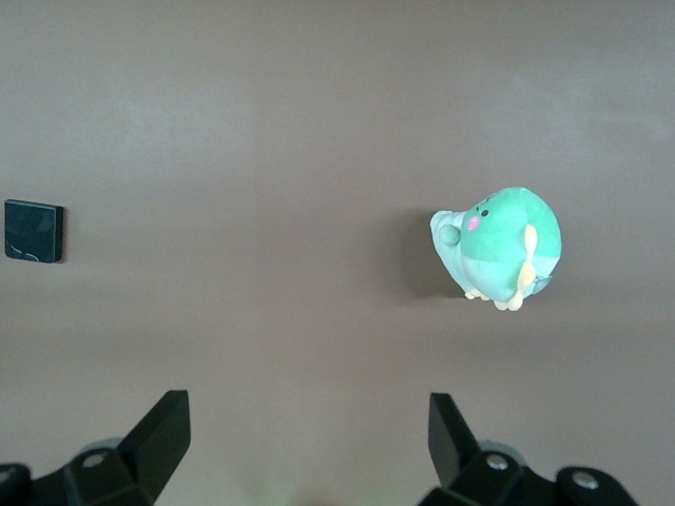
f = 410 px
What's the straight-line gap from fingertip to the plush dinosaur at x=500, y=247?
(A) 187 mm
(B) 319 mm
B

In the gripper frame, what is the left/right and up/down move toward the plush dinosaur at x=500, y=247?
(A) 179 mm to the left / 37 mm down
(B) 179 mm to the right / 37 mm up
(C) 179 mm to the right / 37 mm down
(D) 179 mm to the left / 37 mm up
B

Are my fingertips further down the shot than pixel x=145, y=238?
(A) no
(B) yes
B

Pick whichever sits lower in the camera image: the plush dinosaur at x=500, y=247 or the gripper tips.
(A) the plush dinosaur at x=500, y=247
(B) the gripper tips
B

